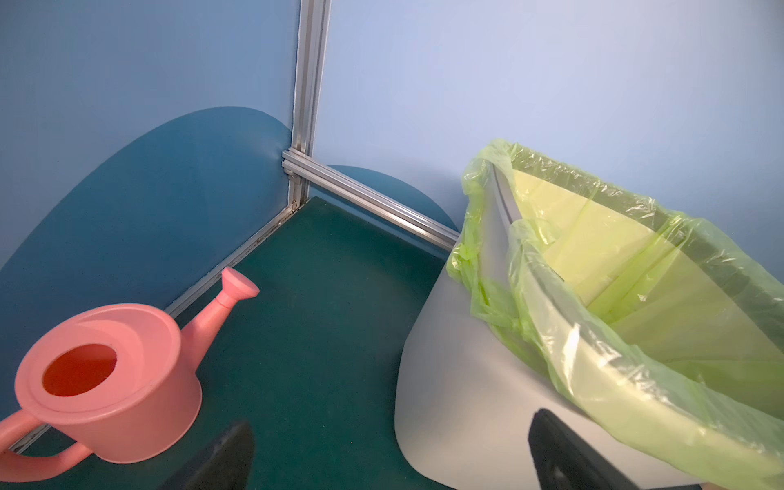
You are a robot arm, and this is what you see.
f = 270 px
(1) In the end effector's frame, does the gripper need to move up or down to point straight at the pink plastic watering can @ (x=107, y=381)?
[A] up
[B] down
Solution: B
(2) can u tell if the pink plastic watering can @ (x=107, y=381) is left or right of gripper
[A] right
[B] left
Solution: B
